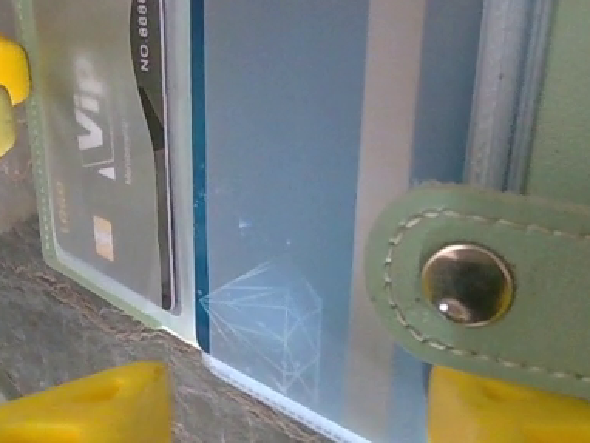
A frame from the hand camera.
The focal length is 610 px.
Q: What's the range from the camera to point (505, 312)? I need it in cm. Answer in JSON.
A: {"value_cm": 7.3}
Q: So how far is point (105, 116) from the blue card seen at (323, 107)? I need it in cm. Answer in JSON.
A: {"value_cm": 6.8}
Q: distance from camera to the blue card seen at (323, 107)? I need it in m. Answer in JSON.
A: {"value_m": 0.091}
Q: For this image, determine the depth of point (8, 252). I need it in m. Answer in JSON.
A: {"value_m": 0.221}
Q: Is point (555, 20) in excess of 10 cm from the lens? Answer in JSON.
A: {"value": false}
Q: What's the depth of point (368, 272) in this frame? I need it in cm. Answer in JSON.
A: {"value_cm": 8.4}
